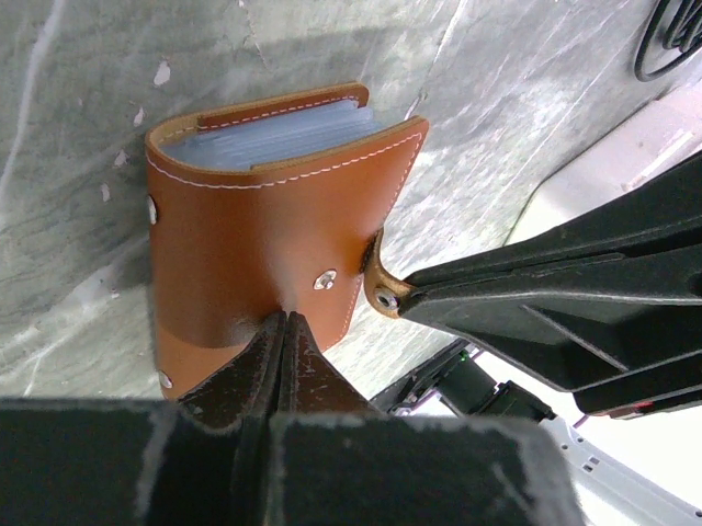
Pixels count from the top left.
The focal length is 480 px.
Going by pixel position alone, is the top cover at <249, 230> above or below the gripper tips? above
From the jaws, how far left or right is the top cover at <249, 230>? 0.7 cm left
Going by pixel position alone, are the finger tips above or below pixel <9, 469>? above
